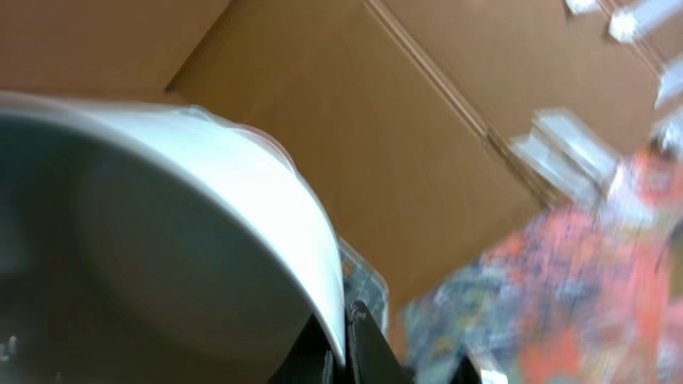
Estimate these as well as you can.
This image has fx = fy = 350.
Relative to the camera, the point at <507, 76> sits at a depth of 27.1 inches.
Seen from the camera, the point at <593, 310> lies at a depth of 31.5 inches.
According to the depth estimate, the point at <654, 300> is 30.3 inches from the camera.
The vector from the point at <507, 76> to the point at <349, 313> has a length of 29.0 inches.
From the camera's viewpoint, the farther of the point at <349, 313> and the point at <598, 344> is the point at <598, 344>.
